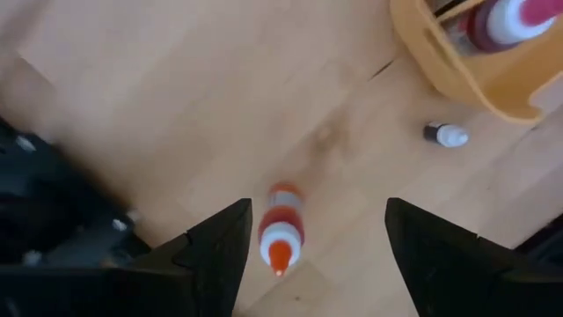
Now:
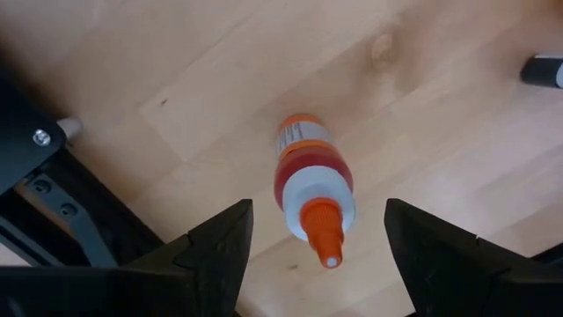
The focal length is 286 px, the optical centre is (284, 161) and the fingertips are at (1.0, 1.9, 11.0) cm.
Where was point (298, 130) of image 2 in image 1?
[275, 198]
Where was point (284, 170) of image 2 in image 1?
[263, 225]
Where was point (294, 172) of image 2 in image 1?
[267, 226]
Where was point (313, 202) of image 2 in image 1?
[276, 242]
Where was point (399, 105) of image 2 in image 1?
[347, 167]
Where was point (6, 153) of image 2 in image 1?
[96, 238]
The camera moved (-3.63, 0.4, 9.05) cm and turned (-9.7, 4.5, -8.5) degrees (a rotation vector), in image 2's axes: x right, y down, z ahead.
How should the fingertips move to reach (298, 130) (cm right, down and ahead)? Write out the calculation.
Same point in image 1: (275, 198)
Lens distortion: small
With the camera's turn undone = (275, 198) rotated by (9.7, -4.5, 8.5) degrees = (251, 146)
Parallax in x = 251 - 298 = -47 px
Pixels from centre = 251 - 284 = -33 px
Depth = (focal length * move right - pixels from centre * move ahead) / parallax = (286 * (-3.63) - (-33) * 9.05) / (-47) = (-1038.18 - (-298.65)) / (-47) = -739.53 / (-47) = 15.7 cm
Right of the camera = (x - centre x) * depth / focal length = (298 - 284) * 15.7 / 286 = 0.8 cm
Down from the camera = (y - centre y) * depth / focal length = (130 - 161) * 15.7 / 286 = -1.7 cm
From the fingertips = (right, down, depth) - fingertips = (0.8, -1.7, 15.7) - (1.0, 1.9, 11.0) = (-0.2, -3.6, 4.7) cm
Between the fingers? no
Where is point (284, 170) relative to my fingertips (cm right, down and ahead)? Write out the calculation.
Same point in image 1: (263, 225)
Lens distortion: small
With the camera's turn undone = (263, 225) rotated by (9.7, -4.5, 8.5) degrees = (235, 171)
Parallax in x = 235 - 284 = -49 px
Pixels from centre = 235 - 284 = -49 px
Depth = (focal length * move right - pixels from centre * move ahead) / parallax = (286 * (-3.63) - (-49) * 9.05) / (-49) = (-1038.18 - (-443.45)) / (-49) = -594.73 / (-49) = 12.1 cm
Right of the camera = (x - centre x) * depth / focal length = (284 - 284) * 12.1 / 286 = 0.0 cm
Down from the camera = (y - centre y) * depth / focal length = (170 - 161) * 12.1 / 286 = 0.4 cm
From the fingertips = (right, down, depth) - fingertips = (0.0, 0.4, 12.1) - (1.0, 1.9, 11.0) = (-1.0, -1.5, 1.1) cm
Between the fingers? no
